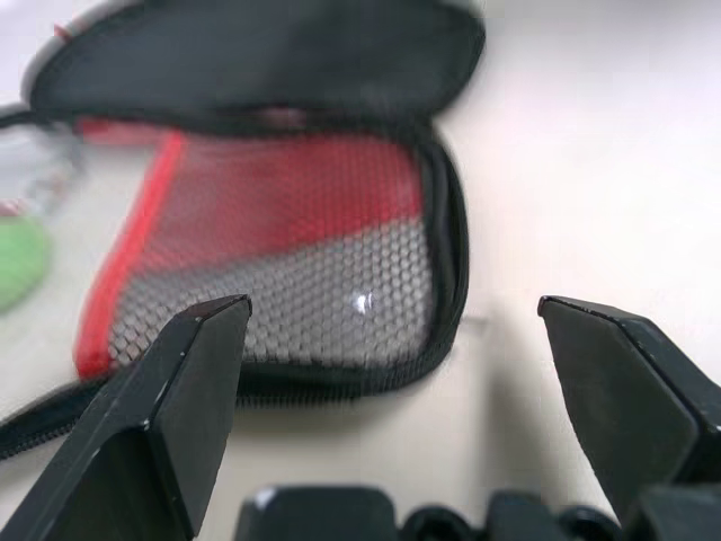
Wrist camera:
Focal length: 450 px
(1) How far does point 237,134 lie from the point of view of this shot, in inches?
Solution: Approximately 7.4 in.
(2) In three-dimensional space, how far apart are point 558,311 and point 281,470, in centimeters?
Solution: Approximately 7.5 cm.
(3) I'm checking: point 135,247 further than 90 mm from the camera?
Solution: Yes.
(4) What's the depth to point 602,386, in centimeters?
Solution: Approximately 7.8 cm.
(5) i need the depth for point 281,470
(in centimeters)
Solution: Approximately 10.7 cm.
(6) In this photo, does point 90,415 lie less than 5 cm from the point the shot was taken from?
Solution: No.
